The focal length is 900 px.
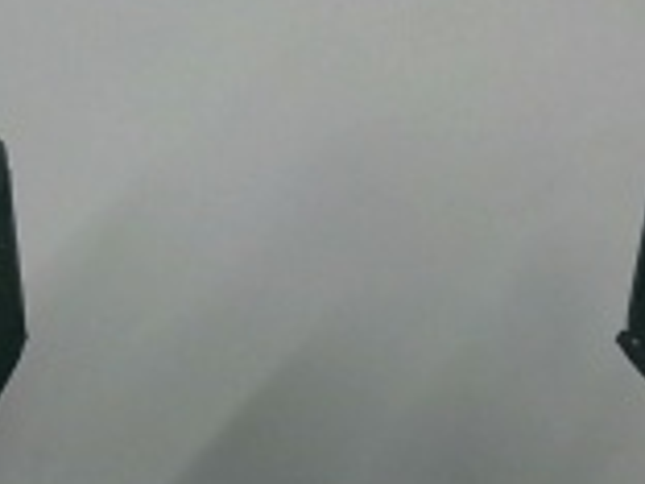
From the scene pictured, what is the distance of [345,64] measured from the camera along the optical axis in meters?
0.163

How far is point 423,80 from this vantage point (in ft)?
0.523

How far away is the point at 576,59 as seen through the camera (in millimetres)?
160

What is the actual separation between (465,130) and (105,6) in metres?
0.075

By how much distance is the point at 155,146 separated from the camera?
155 mm

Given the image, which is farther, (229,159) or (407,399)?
(229,159)

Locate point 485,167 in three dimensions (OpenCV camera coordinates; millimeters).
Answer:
(27, -12, 149)

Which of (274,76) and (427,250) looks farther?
(274,76)

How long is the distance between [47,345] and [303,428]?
4.2cm

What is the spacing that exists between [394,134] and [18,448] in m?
0.078

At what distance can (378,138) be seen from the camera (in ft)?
0.503

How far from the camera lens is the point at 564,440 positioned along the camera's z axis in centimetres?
12.4

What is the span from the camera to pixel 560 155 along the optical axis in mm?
149

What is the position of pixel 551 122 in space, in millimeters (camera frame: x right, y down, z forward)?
(38, -20, 153)

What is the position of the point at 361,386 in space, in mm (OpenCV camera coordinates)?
(5, 21, 129)

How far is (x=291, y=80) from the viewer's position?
0.529ft

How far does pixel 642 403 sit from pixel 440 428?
1.10 inches

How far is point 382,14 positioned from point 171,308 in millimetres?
70

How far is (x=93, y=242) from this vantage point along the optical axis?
0.145 m

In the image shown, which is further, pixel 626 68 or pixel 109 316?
pixel 626 68

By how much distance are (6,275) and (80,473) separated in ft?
0.128
